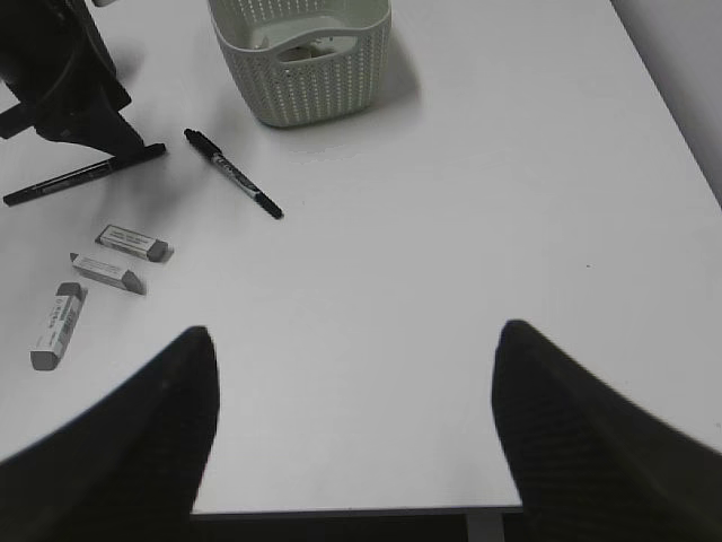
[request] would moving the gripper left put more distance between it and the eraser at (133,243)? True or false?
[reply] false
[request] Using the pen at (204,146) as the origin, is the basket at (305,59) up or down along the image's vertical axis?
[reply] up
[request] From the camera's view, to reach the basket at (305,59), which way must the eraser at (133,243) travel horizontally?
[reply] right
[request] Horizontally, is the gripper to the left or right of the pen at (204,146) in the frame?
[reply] right
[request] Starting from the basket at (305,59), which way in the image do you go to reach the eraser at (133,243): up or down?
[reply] down
